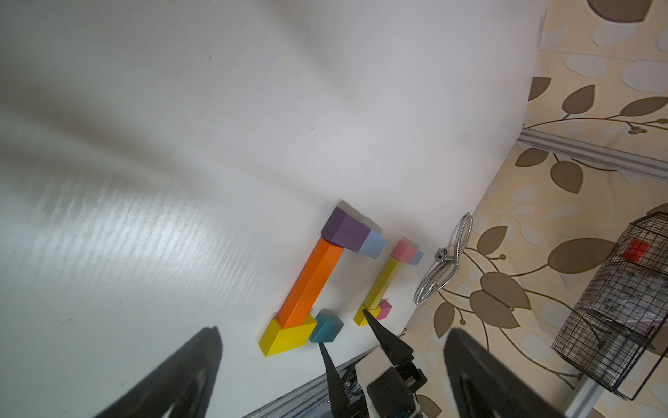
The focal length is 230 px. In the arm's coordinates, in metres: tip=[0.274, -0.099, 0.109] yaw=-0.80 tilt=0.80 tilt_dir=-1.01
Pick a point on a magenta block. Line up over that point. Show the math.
Magenta block: at (384, 309)
Where the gripper would land: (227, 226)
Offset right in the picture ≈ 0.217 m
Offset up in the picture ≈ -0.307 m
Picture right, in the arm's axes = (cos(yaw), sin(yaw)) = (cos(-0.80), sin(-0.80)) = (0.697, -0.717)
Picture up, in the arm's axes = (-sin(yaw), cos(yaw)) = (0.717, 0.697)
Move = offset right × picture right + offset up × picture up = 0.217 × (0.697, -0.717) + (-0.307) × (0.717, 0.697) = (-0.069, -0.370) m
Goal = tip + move = (0.274, -0.099) + (-0.069, -0.370) = (0.205, -0.469) m
Distance to move = √((-0.069)² + (-0.370)²) = 0.376 m
Lined up already (within 0.02 m)? 0.376 ≥ 0.02, so no
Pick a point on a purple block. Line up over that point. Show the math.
Purple block: at (346, 227)
Where the gripper would land: (227, 226)
Offset right in the picture ≈ 0.096 m
Offset up in the picture ≈ -0.047 m
Picture right, in the arm's axes = (cos(yaw), sin(yaw)) = (cos(-0.80), sin(-0.80)) = (0.697, -0.717)
Picture up, in the arm's axes = (-sin(yaw), cos(yaw)) = (0.717, 0.697)
Move = offset right × picture right + offset up × picture up = 0.096 × (0.697, -0.717) + (-0.047) × (0.717, 0.697) = (0.033, -0.102) m
Goal = tip + move = (0.274, -0.099) + (0.033, -0.102) = (0.307, -0.201) m
Distance to move = √(0.033² + (-0.102)²) = 0.107 m
Lined up already (within 0.02 m)? 0.107 ≥ 0.02, so no
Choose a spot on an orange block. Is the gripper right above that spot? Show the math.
Orange block: at (311, 282)
Where the gripper would land: (227, 226)
Offset right in the picture ≈ 0.054 m
Offset up in the picture ≈ -0.090 m
Picture right, in the arm's axes = (cos(yaw), sin(yaw)) = (cos(-0.80), sin(-0.80)) = (0.697, -0.717)
Picture up, in the arm's axes = (-sin(yaw), cos(yaw)) = (0.717, 0.697)
Move = offset right × picture right + offset up × picture up = 0.054 × (0.697, -0.717) + (-0.090) × (0.717, 0.697) = (-0.027, -0.101) m
Goal = tip + move = (0.274, -0.099) + (-0.027, -0.101) = (0.247, -0.200) m
Distance to move = √((-0.027)² + (-0.101)²) = 0.105 m
Lined up (within 0.02 m)? 0.105 ≥ 0.02, so no
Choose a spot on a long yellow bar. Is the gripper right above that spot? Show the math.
Long yellow bar: at (383, 282)
Where the gripper would land: (227, 226)
Offset right in the picture ≈ 0.195 m
Offset up in the picture ≈ -0.214 m
Picture right, in the arm's axes = (cos(yaw), sin(yaw)) = (cos(-0.80), sin(-0.80)) = (0.697, -0.717)
Picture up, in the arm's axes = (-sin(yaw), cos(yaw)) = (0.717, 0.697)
Move = offset right × picture right + offset up × picture up = 0.195 × (0.697, -0.717) + (-0.214) × (0.717, 0.697) = (-0.018, -0.289) m
Goal = tip + move = (0.274, -0.099) + (-0.018, -0.289) = (0.256, -0.388) m
Distance to move = √((-0.018)² + (-0.289)²) = 0.290 m
Lined up (within 0.02 m)? 0.290 ≥ 0.02, so no
